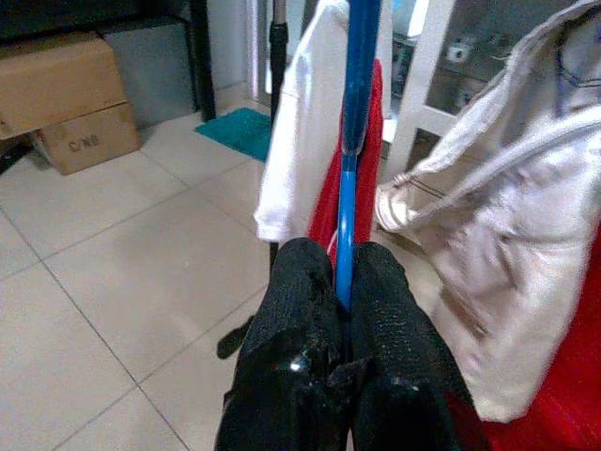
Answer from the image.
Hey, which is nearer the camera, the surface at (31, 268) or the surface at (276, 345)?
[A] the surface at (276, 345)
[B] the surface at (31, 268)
A
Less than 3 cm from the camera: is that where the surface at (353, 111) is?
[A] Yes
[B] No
B
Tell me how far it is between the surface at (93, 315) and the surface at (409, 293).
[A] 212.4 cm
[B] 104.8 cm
B
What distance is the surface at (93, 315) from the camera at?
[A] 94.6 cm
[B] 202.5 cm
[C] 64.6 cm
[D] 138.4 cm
A
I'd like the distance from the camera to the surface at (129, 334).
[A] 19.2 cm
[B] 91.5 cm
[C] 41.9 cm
B
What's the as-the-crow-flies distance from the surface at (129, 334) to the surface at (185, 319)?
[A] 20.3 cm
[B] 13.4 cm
B
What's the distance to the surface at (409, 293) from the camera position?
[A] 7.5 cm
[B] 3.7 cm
A
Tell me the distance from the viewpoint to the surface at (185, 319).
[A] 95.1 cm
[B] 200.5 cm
A
